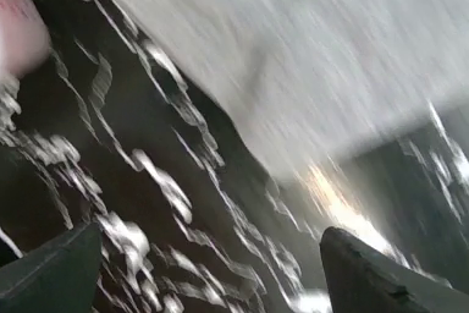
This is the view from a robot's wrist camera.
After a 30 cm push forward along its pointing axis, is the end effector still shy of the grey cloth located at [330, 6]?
No

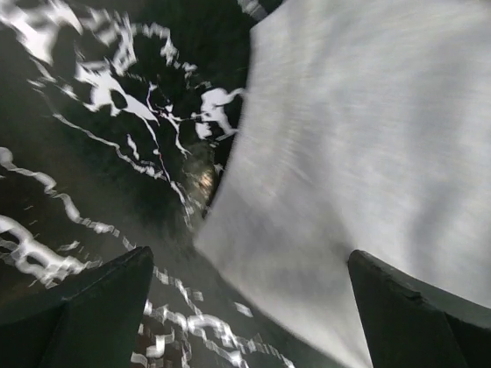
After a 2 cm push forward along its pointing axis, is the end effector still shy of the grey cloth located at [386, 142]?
Yes

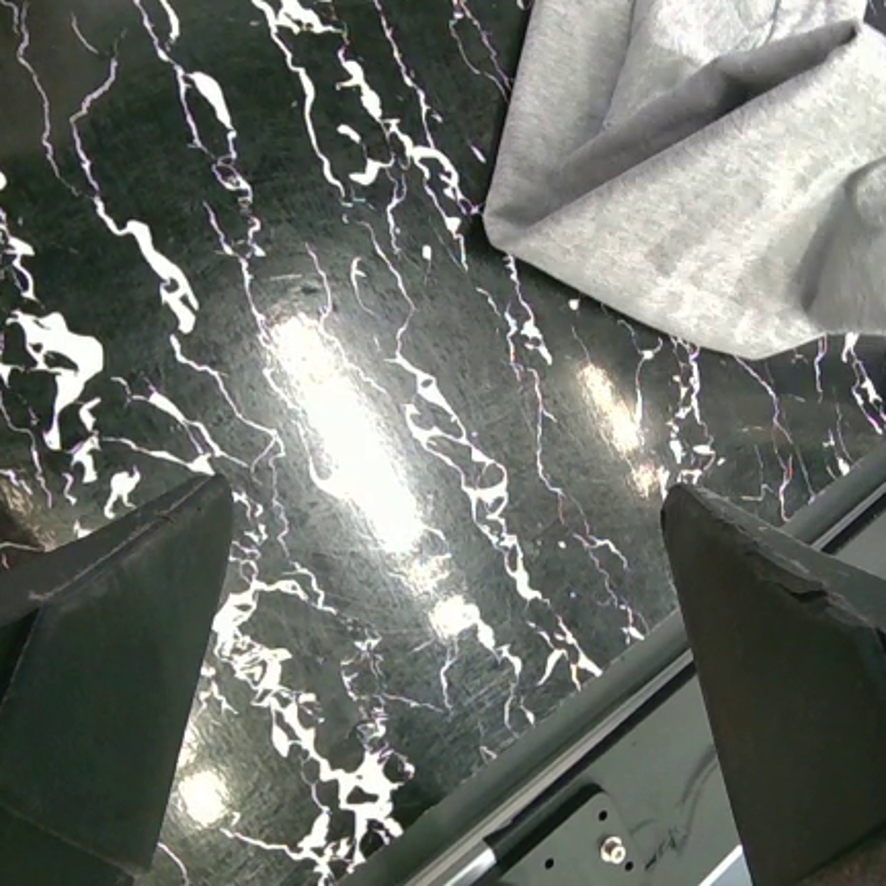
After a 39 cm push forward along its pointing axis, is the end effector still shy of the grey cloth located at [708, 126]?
No

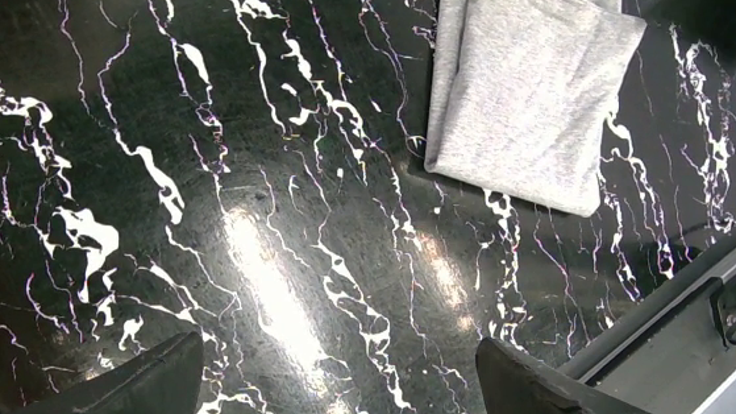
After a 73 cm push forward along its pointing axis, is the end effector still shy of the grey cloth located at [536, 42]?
No

